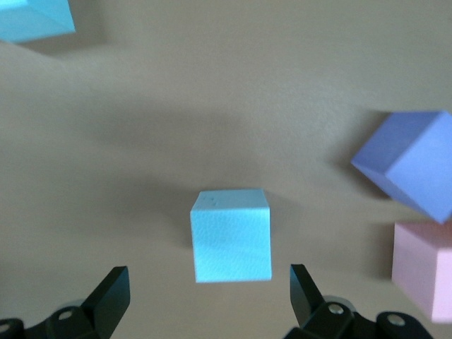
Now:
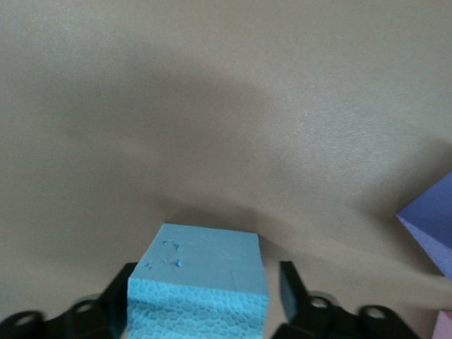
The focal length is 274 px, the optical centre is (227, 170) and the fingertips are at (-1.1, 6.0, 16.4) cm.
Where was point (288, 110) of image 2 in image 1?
[267, 106]
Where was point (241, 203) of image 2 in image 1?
[248, 172]
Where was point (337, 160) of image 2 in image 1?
[305, 132]
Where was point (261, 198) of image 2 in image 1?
[261, 165]
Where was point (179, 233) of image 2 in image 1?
[212, 194]
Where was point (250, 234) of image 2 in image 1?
[257, 189]
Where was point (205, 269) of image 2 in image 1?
[233, 204]
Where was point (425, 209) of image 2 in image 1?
[367, 154]
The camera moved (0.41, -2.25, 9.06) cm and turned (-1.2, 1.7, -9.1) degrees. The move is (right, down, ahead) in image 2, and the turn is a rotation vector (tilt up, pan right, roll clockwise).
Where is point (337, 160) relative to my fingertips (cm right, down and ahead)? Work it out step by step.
Same point in image 1: (305, 132)
Lens distortion: small
Corrected for the turn = (305, 132) rotated by (1.2, -1.7, 9.1) degrees = (302, 139)
Disparity in x = 302 - 337 = -35 px
Pixels from centre = 302 - 227 = 75 px
Depth = (focal length * move right - pixels from centre * move ahead) / disparity = (274 * 0.41 - 75 * 9.06) / (-35) = (112.34 - 679.5) / (-35) = -567.16 / (-35) = 16.2 cm
Right of the camera = (x - centre x) * depth / focal length = (337 - 227) * 16.2 / 274 = 6.5 cm
Down from the camera = (y - centre y) * depth / focal length = (160 - 170) * 16.2 / 274 = -0.6 cm
Offset = (right, down, depth) - fingertips = (6.5, -0.6, 16.2) - (-1.1, 6.0, 16.4) = (7.6, -6.6, -0.2) cm
Would the fingertips close on that exact spot? no
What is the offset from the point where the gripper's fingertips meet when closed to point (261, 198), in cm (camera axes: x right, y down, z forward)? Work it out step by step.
Same point in image 1: (261, 165)
Lens distortion: small
Corrected for the turn = (261, 165) rotated by (1.2, -1.7, 9.1) degrees = (254, 164)
Disparity in y = 164 - 198 = -34 px
Pixels from centre = 164 - 170 = -6 px
Depth = (focal length * move down - pixels from centre * move ahead) / disparity = (274 * (-2.25) - (-6) * 9.06) / (-34) = (-616.5 - (-54.36)) / (-34) = -562.14 / (-34) = 16.5 cm
Right of the camera = (x - centre x) * depth / focal length = (261 - 227) * 16.5 / 274 = 2.0 cm
Down from the camera = (y - centre y) * depth / focal length = (198 - 170) * 16.5 / 274 = 1.7 cm
Offset = (right, down, depth) - fingertips = (2.0, 1.7, 16.5) - (-1.1, 6.0, 16.4) = (3.1, -4.3, 0.1) cm
Would the fingertips close on that exact spot? no
